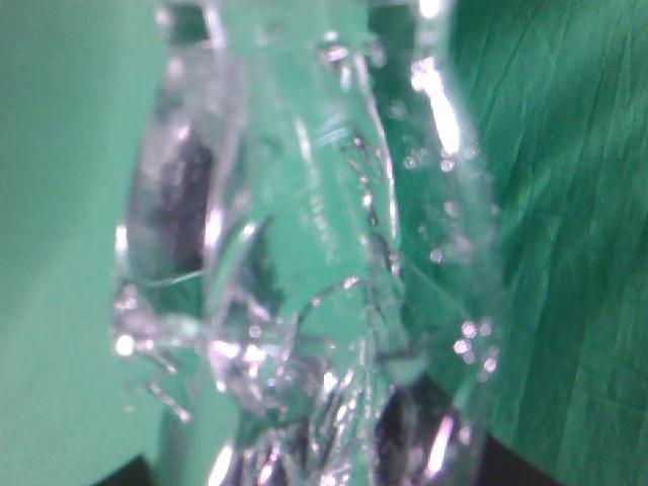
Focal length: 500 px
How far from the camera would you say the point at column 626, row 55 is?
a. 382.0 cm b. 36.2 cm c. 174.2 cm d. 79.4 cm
b.
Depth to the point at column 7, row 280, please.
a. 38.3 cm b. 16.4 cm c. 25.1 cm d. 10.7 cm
b.
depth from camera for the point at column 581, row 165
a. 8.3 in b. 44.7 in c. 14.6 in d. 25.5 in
c.
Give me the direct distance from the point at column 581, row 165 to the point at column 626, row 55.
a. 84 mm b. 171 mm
a.
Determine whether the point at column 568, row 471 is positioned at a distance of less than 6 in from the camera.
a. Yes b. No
b.
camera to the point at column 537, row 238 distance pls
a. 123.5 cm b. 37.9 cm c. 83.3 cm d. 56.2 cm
b.
